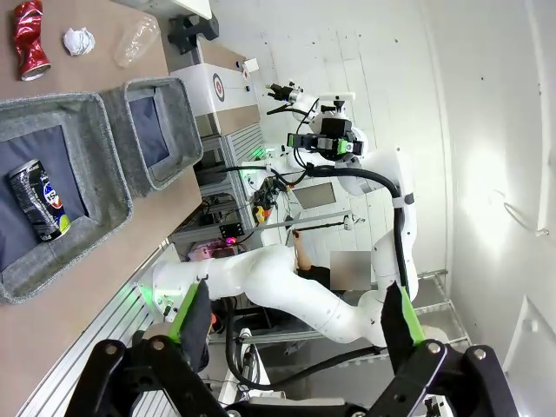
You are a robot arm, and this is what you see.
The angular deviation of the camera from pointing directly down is 79 deg.
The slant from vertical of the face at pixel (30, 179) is 85 deg.
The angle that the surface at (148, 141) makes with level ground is 1 deg.
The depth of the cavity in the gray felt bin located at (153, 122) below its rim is 8.2 cm.
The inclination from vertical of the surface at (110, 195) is 1 deg.
